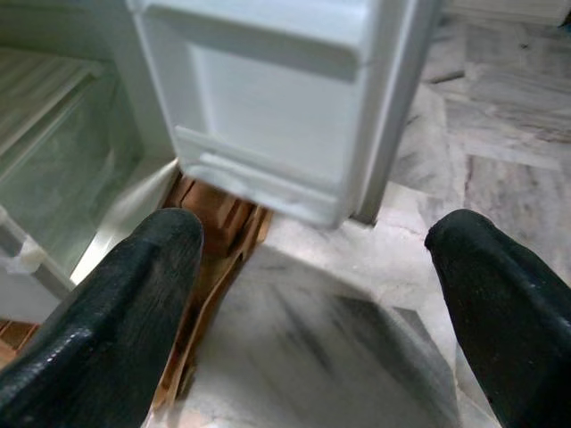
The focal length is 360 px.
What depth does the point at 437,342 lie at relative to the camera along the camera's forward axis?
0.817m

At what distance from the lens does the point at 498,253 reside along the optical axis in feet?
0.244

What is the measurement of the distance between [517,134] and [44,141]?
4.680ft

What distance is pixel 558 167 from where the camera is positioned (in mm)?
1190

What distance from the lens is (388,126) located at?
0.446 metres

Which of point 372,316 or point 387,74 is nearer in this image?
point 387,74

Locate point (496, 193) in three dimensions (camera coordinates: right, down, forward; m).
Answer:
(0.650, -0.048, 1.102)

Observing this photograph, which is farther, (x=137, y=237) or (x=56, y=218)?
(x=56, y=218)

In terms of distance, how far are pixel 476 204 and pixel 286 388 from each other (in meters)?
0.759

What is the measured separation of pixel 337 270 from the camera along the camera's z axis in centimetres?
92.1

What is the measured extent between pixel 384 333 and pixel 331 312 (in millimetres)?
128

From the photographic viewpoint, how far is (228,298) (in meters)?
0.868

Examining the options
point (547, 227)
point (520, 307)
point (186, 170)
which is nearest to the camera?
point (520, 307)

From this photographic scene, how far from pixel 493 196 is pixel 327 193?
2.634 feet

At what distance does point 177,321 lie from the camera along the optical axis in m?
0.082

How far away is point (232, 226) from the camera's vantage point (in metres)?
0.864

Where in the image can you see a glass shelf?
[53, 151]

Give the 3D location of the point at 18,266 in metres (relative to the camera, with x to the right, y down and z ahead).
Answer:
(-0.299, 0.063, 0.407)
